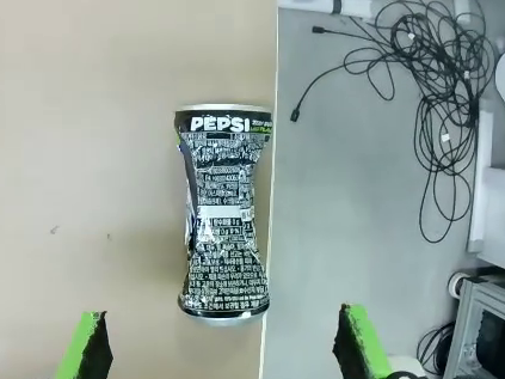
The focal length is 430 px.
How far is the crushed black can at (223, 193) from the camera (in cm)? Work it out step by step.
Real span ≈ 10.6 cm
Edges: (223, 104), (223, 324)
Apparent span = 324 − 104 = 220 px
Depth = focal length × real span / apparent span = 430 × 10.6 / 220 = 20.7 cm
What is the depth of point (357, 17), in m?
1.134
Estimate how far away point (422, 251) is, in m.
1.254
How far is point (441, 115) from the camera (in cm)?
120.4
